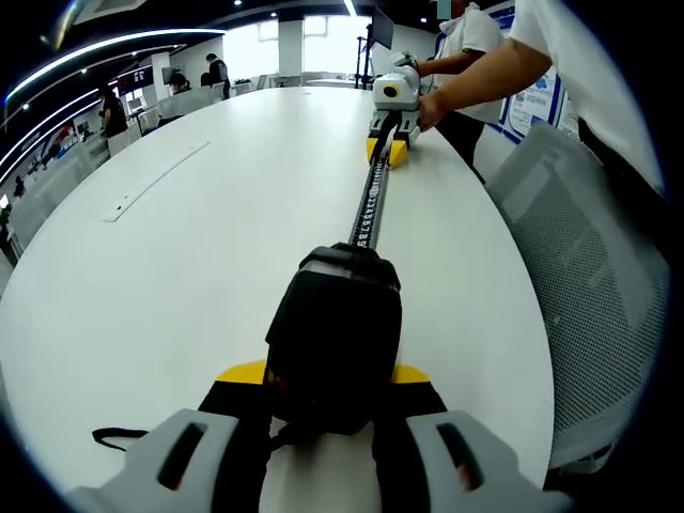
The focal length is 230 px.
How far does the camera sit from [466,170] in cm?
36.9

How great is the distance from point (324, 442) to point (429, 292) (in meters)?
0.139

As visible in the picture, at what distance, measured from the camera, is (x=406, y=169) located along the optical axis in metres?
0.330

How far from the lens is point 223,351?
13.2 cm

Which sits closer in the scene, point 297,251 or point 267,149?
point 297,251

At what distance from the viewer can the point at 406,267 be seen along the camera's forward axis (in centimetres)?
19.1

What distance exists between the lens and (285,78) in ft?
13.500

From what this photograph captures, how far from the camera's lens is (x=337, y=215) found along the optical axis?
23.4 cm

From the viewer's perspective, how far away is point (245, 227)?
0.215 meters

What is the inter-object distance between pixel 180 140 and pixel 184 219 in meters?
0.451

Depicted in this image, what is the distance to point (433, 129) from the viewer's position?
58.2 cm

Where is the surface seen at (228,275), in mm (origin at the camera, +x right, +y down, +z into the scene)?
(-88, 12, 175)

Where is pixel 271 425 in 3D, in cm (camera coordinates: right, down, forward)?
(-3.5, 9.6, 10.1)

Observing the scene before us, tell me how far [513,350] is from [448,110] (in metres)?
0.438

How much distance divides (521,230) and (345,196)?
277mm

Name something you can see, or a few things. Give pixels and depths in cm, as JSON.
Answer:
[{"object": "blade", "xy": [369, 210], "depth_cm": 23.1}, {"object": "case", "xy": [336, 336], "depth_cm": 6.6}]

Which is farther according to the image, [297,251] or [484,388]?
[297,251]

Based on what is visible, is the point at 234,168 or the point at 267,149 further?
the point at 267,149
